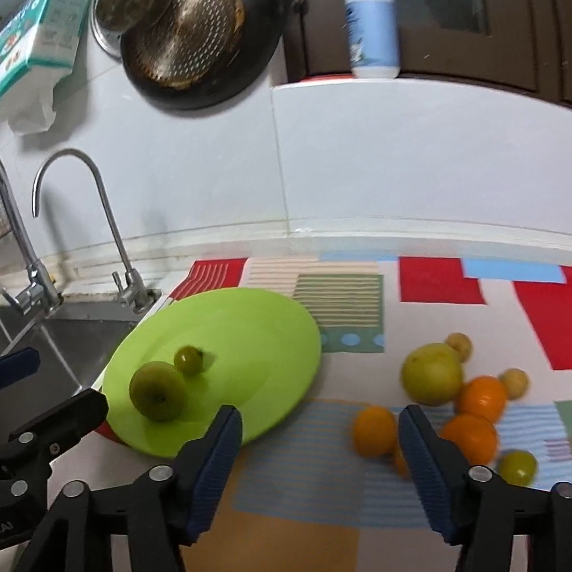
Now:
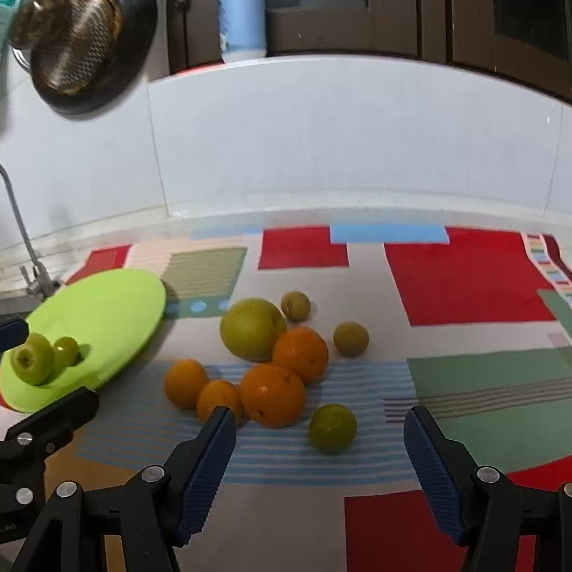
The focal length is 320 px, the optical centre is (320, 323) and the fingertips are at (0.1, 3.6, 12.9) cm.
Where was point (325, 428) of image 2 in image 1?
[516, 471]
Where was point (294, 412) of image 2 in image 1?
[489, 457]
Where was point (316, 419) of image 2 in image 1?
[504, 463]
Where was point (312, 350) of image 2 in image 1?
[499, 399]
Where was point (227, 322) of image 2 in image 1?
[413, 367]
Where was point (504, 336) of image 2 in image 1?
out of view
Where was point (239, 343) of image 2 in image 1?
[428, 390]
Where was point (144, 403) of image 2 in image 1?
[320, 449]
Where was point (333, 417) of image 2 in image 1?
[519, 461]
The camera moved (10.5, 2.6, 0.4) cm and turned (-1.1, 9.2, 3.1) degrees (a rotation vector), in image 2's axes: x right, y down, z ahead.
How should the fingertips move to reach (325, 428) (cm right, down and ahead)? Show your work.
Match in image 1: (516, 471)
Lens distortion: too large to triangulate
Estimated depth ≈ 18.1 cm
Right of the camera ≈ 0.3 cm
Down from the camera ≈ 6.1 cm
From the fingertips = (right, down, depth) - fingertips = (0.3, 6.1, 18.1) - (0.1, 3.6, 12.9) = (0.2, 2.5, 5.2) cm
If I closed now, would that point be between the fingertips? no
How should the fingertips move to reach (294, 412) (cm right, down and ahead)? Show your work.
Match in image 1: (489, 457)
Lens distortion: too large to triangulate
Estimated depth ≈ 19.0 cm
Right of the camera = (x - centre x) × depth / focal length = (294 - 320) × 19.0 / 320 = -1.5 cm
Down from the camera = (y - centre y) × depth / focal length = (412 - 323) × 19.0 / 320 = 5.3 cm
From the fingertips = (right, down, depth) - fingertips = (-1.5, 5.3, 19.0) - (0.1, 3.6, 12.9) = (-1.6, 1.7, 6.1) cm
If I closed now, would that point be between the fingertips? no
